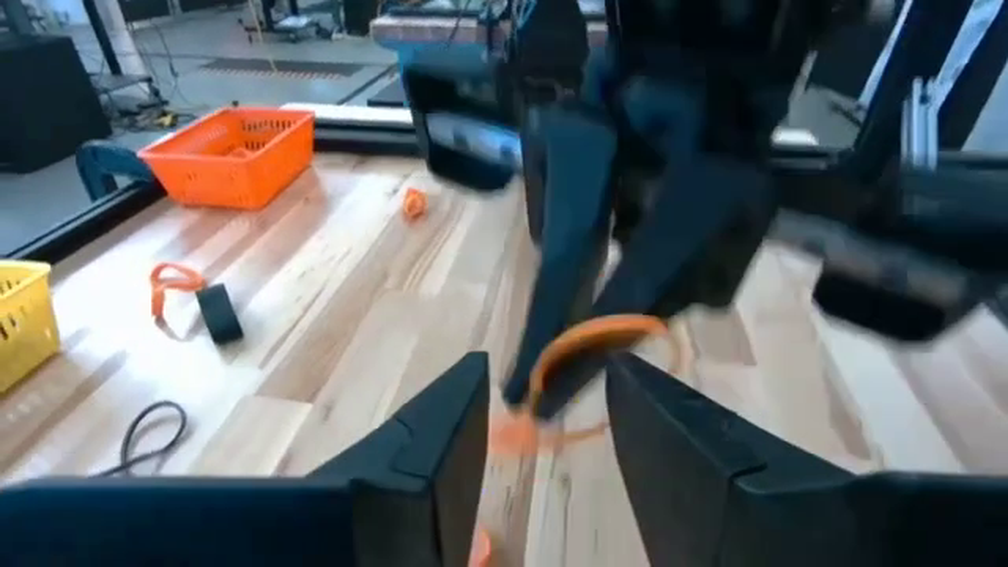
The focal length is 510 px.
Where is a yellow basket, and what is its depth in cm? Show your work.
Position in the image: (29, 333)
Endpoints: (29, 262), (29, 372)
Size in the image = 372 - 262 = 110 px
Physical size ≈ 6.8 cm
Depth = focal length * physical size / size in the image = 510 * 6.8 / 110 = 31.5 cm
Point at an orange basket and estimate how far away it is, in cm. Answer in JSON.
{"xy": [237, 180], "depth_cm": 46.6}
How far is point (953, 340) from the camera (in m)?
0.343
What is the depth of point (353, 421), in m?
0.285
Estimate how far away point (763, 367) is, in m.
0.321
